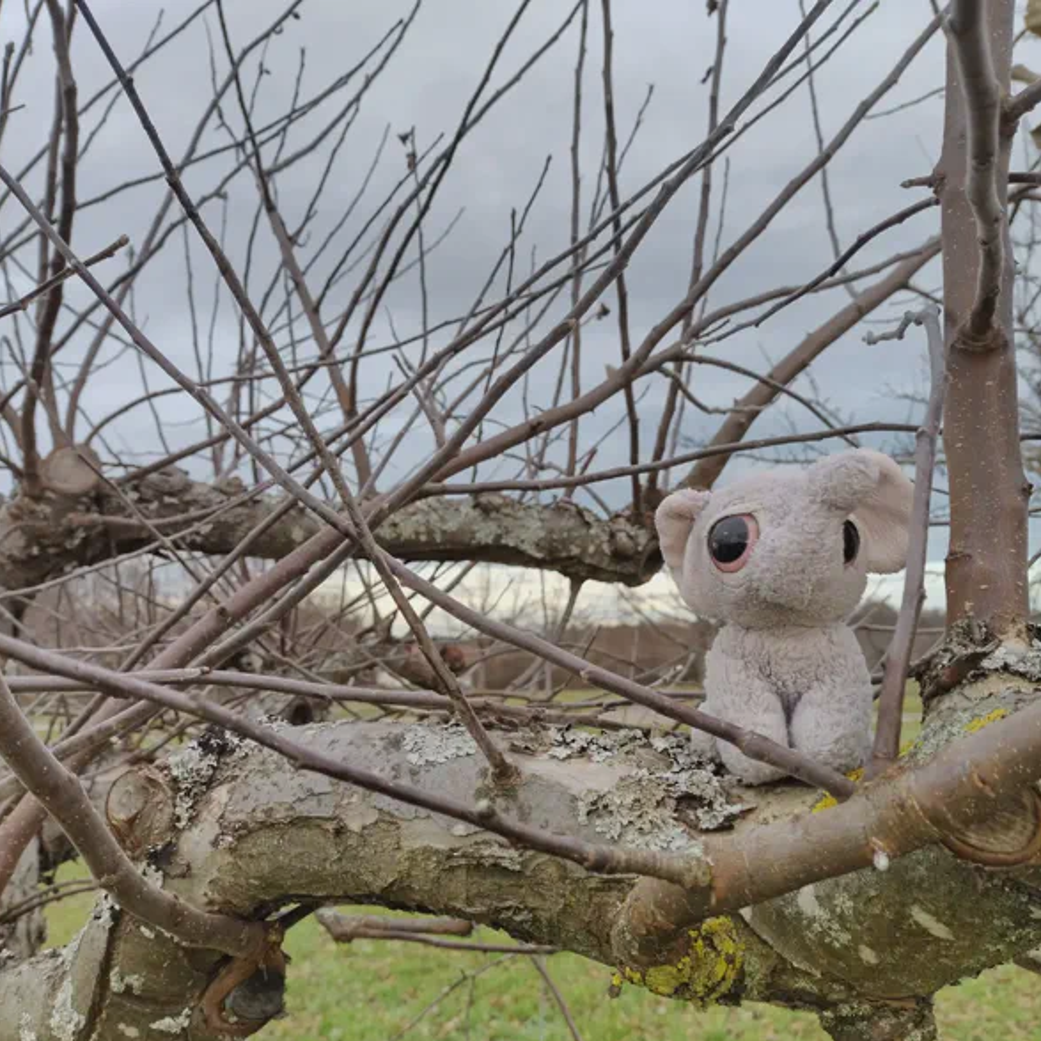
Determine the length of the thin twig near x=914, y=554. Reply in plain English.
I make the thin twig near x=914, y=554 about 7.8 inches.
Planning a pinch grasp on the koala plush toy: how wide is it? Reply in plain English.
Looks like 3.7 inches.
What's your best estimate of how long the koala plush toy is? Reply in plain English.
close to 6.6 inches
